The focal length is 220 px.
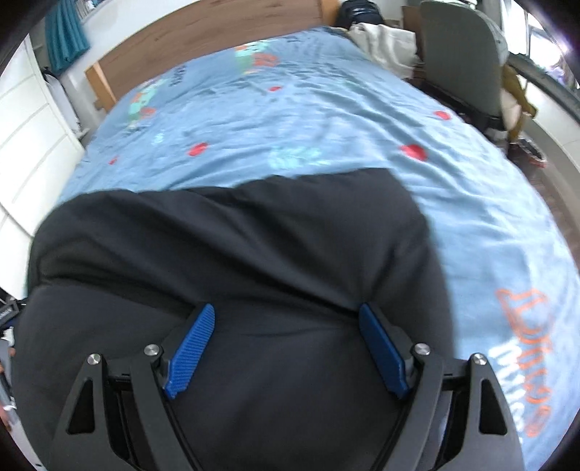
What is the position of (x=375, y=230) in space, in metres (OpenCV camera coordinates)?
(0.050, -0.008, 0.119)

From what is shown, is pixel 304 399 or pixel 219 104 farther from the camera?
pixel 219 104

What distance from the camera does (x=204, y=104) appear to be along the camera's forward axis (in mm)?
520

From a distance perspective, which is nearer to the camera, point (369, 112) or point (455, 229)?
point (455, 229)

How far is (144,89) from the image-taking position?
0.733 m

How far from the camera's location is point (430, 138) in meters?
0.264

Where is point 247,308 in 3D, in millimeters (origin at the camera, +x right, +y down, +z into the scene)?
(-22, 37, 122)

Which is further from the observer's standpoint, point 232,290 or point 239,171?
point 239,171

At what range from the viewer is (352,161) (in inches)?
10.33

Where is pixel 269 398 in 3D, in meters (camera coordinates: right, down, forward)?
(-0.009, 0.077, 0.093)

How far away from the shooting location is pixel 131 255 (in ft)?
0.382

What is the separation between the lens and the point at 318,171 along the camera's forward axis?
26.3 cm

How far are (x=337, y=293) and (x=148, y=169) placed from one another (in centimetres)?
44.3

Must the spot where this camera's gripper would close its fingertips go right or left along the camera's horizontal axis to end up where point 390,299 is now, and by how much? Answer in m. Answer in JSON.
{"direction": "right", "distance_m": 0.055}

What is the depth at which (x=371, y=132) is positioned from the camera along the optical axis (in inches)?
11.51

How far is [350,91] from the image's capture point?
396 millimetres

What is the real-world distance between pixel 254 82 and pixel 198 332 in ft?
2.271

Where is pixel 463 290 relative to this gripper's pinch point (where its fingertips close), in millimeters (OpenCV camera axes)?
(154, 4, 19)

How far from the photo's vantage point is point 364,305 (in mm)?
107

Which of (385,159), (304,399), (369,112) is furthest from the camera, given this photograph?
(369,112)

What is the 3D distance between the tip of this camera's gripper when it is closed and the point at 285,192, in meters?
0.068

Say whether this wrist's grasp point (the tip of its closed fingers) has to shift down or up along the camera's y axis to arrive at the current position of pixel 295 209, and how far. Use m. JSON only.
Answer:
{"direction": "up", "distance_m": 0.056}

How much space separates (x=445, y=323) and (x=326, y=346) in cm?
6.7

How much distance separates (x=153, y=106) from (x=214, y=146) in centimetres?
67.8

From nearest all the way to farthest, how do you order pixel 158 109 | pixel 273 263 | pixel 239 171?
1. pixel 273 263
2. pixel 239 171
3. pixel 158 109

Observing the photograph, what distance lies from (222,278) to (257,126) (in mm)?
330

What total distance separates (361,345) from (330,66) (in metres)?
0.773
